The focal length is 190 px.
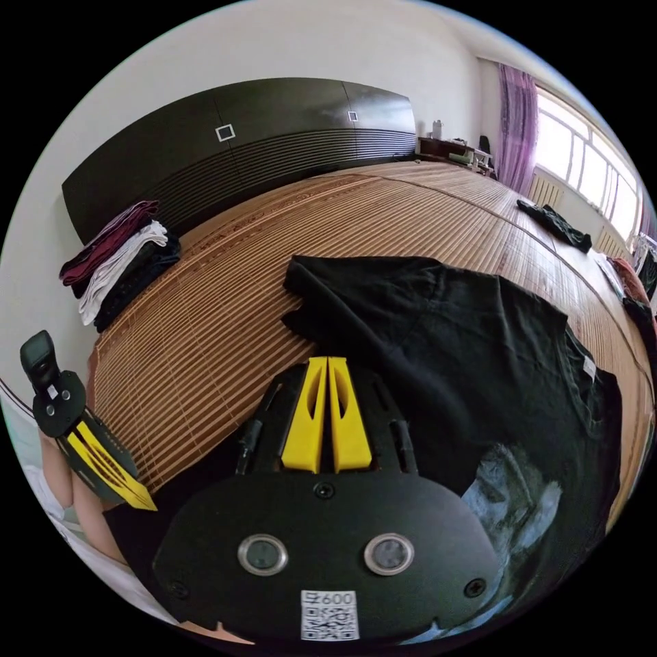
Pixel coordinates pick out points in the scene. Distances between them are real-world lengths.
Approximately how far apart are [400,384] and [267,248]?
0.381 metres

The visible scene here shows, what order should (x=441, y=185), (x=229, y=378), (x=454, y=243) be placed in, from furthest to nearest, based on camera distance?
(x=441, y=185), (x=454, y=243), (x=229, y=378)

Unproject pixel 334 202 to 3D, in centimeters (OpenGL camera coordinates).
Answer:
(2.2, 40.2, -49.3)

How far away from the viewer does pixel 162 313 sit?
338 mm

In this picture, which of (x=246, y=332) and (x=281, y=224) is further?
(x=281, y=224)

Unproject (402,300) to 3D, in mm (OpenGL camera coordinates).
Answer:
(107, 52, -258)

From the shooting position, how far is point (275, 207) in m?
0.543

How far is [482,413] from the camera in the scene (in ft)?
0.551

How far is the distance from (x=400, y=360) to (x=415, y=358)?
20mm

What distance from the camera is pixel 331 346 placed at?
0.232 metres

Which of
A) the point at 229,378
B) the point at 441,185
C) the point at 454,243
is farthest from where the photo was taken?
the point at 441,185

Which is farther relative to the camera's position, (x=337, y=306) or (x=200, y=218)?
(x=200, y=218)

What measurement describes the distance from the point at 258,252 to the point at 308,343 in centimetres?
26.8

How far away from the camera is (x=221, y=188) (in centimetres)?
71.8

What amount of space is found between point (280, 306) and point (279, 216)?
0.362 metres

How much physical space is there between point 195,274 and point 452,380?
0.542 m

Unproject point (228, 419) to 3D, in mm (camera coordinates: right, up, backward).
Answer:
(-123, -101, -210)

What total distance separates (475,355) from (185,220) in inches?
47.06

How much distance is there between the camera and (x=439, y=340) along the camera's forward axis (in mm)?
221

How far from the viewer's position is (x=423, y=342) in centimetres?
22.2

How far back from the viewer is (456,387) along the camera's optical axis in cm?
18.9

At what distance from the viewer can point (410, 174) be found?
67.8cm

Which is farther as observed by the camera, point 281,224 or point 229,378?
point 281,224
